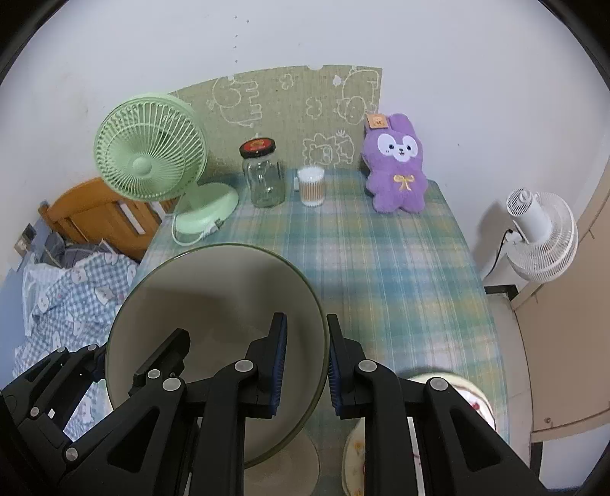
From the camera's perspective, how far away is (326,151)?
0.527 m

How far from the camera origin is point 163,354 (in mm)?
100

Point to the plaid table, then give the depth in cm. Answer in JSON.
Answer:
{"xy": [381, 260], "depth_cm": 40.0}

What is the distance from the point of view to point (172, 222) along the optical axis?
1.676 feet

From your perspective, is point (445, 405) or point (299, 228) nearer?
point (445, 405)

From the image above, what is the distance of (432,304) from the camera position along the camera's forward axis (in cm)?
33.8

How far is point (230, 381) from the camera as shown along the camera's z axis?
0.223 feet

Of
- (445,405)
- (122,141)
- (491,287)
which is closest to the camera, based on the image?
(445,405)

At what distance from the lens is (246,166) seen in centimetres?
42.5

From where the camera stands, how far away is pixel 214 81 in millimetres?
379

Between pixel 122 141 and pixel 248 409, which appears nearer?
pixel 248 409

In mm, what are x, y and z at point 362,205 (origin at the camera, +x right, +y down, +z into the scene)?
(128, -122, 490)

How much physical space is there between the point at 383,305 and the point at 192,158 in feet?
1.269

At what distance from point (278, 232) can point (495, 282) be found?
122.5 cm

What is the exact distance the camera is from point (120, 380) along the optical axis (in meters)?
0.088

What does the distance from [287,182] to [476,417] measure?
0.576m

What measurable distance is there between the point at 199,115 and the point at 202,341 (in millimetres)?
532

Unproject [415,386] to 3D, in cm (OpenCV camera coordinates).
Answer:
(4.0, 4.4, 6.8)
